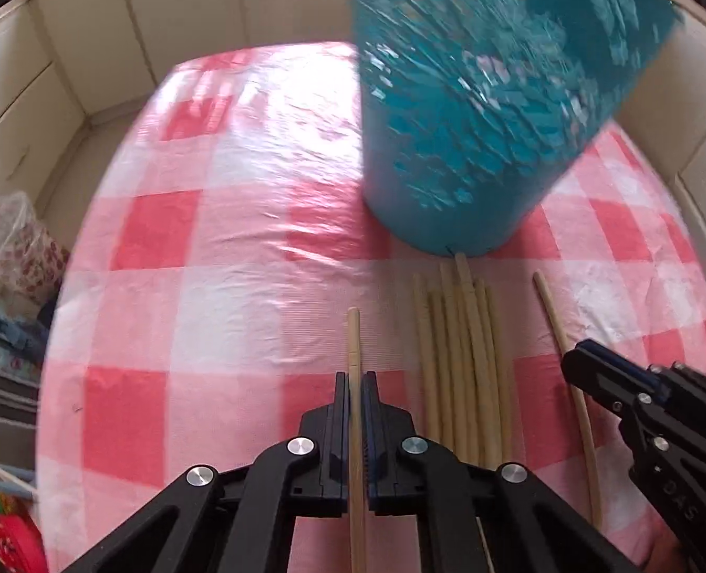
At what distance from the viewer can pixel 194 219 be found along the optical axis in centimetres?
17.6

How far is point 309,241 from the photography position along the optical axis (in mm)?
173

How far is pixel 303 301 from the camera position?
0.158m

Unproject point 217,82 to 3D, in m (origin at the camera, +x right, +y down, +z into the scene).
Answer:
(-0.127, -0.196, 0.244)

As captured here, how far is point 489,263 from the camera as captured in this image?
17.4 cm

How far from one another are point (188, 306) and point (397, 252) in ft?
0.376

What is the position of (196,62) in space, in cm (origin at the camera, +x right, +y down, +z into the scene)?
(-17.2, -25.2, 26.5)

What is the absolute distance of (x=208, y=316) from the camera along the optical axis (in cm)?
15.1

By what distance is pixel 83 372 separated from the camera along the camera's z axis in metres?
0.128

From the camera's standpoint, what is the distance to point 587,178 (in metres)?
0.218

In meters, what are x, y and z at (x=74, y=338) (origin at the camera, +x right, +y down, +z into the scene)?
(-0.162, 0.028, 0.135)

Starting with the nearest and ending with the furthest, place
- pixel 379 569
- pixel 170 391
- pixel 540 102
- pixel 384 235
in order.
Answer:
pixel 540 102 → pixel 379 569 → pixel 170 391 → pixel 384 235

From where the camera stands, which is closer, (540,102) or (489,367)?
(540,102)

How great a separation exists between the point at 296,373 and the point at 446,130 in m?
0.116

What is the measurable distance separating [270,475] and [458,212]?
12.1cm

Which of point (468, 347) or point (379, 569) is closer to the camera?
point (379, 569)

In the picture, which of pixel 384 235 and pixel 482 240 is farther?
pixel 384 235

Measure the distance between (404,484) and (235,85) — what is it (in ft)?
1.032

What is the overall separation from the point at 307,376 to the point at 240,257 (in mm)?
73

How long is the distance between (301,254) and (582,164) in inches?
10.27

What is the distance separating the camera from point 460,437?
13.0cm

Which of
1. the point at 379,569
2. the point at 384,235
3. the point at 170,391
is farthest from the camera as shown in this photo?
the point at 384,235

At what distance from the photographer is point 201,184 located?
188 millimetres
